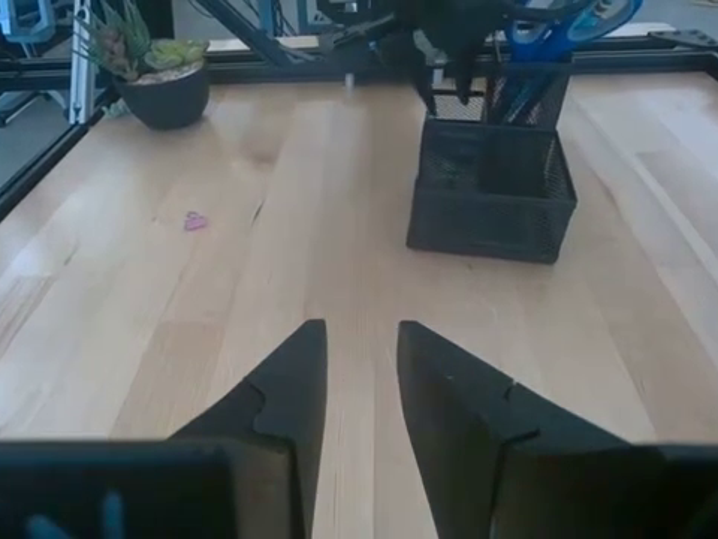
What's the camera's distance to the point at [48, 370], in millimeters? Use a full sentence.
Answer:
The distance between the lens and the point at [48, 370] is 277 mm.
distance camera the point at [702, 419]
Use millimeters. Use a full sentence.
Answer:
Along the camera's viewing axis, the point at [702, 419] is 257 mm out.
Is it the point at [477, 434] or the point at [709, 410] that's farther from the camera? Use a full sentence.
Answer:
Between the point at [477, 434] and the point at [709, 410], the object deeper in the scene is the point at [709, 410].
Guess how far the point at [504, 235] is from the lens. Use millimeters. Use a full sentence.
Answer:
The distance between the lens and the point at [504, 235] is 339 mm.
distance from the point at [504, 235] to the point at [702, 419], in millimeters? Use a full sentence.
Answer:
The real-world distance between the point at [504, 235] and the point at [702, 419] is approximately 148 mm.
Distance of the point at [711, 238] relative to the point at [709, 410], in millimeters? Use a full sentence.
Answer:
The point at [709, 410] and the point at [711, 238] sit about 158 mm from each other.
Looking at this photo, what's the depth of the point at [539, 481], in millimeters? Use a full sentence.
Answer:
From where the picture was taken, the point at [539, 481] is about 54 mm away.
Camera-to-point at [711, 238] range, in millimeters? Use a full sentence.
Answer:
From where the picture was taken, the point at [711, 238] is about 365 mm away.
